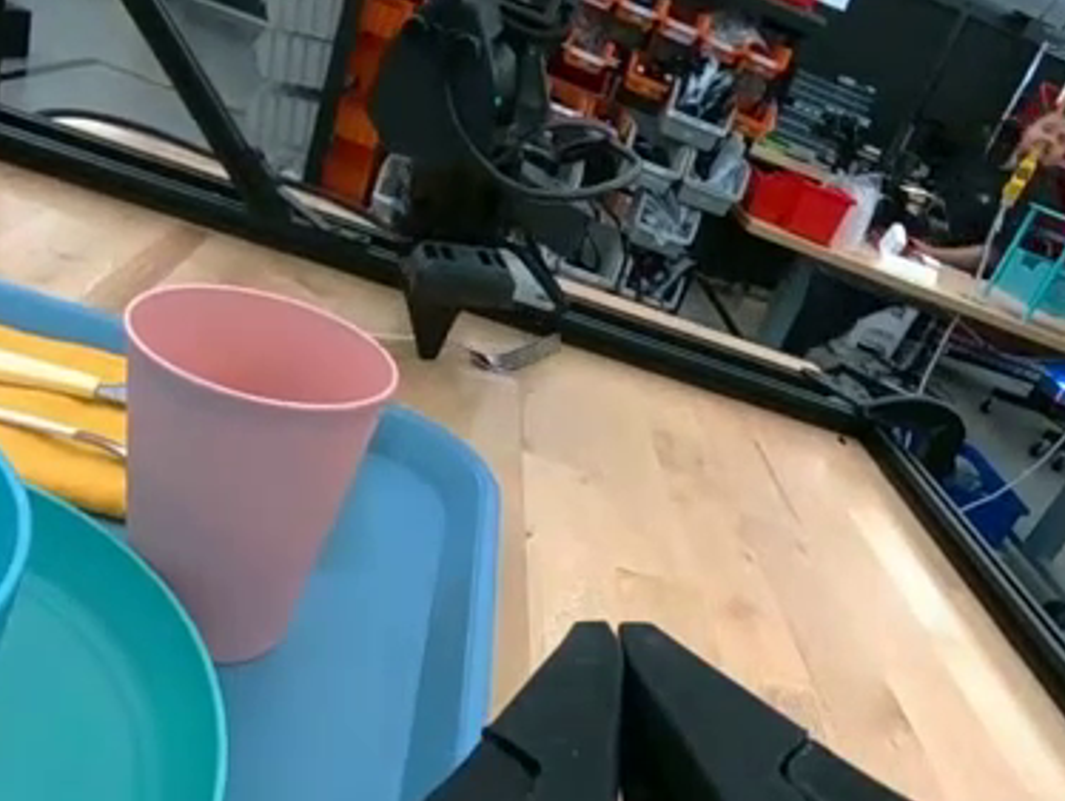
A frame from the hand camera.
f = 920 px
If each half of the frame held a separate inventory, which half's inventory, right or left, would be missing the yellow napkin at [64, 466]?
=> right
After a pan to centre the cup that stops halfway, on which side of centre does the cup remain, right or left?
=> left
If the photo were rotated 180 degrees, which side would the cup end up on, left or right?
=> right
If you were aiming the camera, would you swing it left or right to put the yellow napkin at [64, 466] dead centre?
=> left
